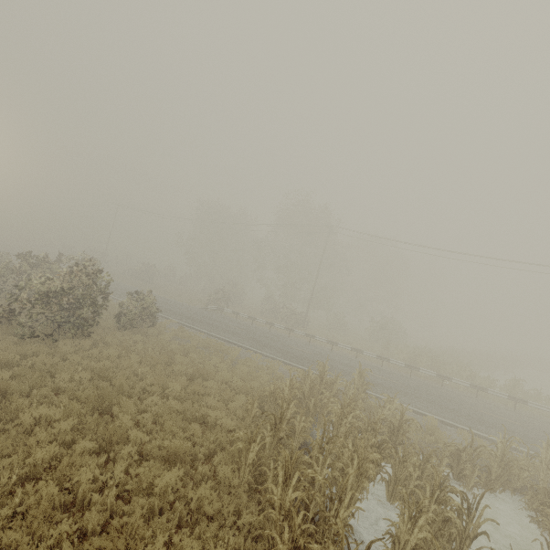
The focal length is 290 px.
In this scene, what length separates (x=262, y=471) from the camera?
268 inches

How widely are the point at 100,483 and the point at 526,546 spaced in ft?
35.7

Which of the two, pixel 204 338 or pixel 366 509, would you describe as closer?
pixel 366 509

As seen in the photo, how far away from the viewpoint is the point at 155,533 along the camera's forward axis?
201 inches

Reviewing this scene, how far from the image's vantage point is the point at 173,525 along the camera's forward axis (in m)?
5.34

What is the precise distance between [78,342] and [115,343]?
4.97 feet

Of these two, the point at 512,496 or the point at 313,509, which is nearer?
the point at 313,509

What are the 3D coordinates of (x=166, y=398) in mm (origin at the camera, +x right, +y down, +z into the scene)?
(-3704, 4263, 10086)

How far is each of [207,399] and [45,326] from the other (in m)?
9.22

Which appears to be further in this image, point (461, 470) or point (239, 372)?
point (239, 372)

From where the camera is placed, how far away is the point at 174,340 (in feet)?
57.4

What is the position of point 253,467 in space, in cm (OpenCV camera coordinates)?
(-52, 473, 724)

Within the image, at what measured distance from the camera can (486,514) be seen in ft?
28.9

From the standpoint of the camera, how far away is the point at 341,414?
28.5 feet

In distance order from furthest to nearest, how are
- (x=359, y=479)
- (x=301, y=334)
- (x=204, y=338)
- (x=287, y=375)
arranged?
(x=301, y=334) > (x=204, y=338) > (x=287, y=375) > (x=359, y=479)

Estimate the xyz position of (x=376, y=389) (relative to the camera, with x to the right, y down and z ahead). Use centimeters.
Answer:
(548, 619, 1578)

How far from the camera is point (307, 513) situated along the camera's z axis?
15.5 feet

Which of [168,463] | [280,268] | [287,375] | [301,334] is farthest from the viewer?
[280,268]

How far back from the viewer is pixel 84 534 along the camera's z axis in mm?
5020

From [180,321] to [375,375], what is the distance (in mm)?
14355
